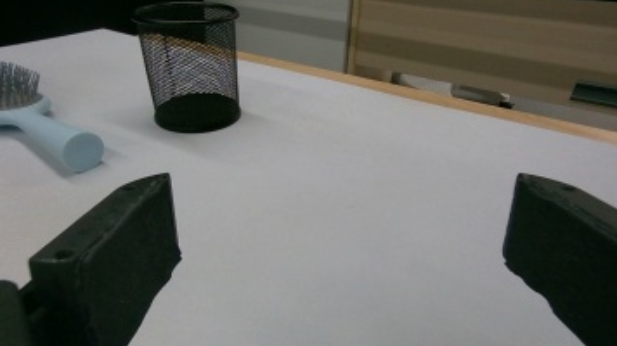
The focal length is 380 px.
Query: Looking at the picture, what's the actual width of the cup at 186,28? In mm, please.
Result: 77 millimeters
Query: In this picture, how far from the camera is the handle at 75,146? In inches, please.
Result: 10.7 inches
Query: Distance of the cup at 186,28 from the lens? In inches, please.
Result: 11.6 inches
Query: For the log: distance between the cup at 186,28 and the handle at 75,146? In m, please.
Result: 0.122 meters
